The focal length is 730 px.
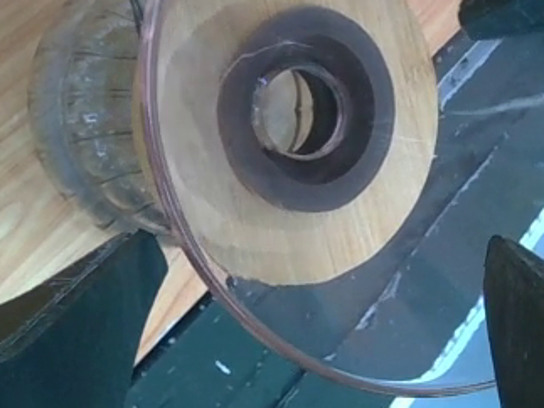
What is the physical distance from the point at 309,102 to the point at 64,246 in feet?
0.410

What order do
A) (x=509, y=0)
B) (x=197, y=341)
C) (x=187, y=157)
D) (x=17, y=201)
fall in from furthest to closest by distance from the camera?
1. (x=197, y=341)
2. (x=17, y=201)
3. (x=187, y=157)
4. (x=509, y=0)

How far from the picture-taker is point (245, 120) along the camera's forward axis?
200mm

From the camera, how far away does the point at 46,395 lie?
0.096 m

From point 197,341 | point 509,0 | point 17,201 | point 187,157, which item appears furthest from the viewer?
point 197,341

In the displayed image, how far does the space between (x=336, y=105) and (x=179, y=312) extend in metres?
0.137

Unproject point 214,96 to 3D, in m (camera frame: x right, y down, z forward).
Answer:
(-0.015, -0.029, 0.194)

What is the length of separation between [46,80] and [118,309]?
148 mm

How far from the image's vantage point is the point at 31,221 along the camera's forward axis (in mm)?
279

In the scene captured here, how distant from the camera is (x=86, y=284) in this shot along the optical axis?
113 mm

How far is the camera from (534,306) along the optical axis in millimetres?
111

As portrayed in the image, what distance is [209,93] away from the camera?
193mm

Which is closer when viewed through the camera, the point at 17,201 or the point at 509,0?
the point at 509,0

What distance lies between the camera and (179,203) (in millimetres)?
191

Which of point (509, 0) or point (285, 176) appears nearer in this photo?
point (509, 0)

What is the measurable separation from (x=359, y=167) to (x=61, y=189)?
0.399 feet

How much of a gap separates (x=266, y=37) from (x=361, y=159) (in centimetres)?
4.6

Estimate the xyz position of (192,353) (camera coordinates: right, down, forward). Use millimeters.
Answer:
(-33, 63, 320)

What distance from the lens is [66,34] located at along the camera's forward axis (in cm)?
25.7

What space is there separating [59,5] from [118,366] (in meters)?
0.184

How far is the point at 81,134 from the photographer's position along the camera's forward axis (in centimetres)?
25.3

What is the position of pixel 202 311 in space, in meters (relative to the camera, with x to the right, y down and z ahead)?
(-0.029, 0.046, 0.322)
